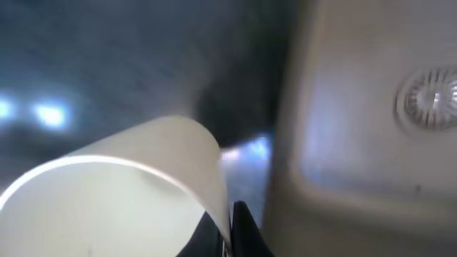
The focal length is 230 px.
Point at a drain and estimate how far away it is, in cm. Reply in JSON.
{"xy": [432, 96], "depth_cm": 15.1}
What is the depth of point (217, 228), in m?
0.075
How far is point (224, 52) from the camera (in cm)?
16.7
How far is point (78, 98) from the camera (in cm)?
19.9
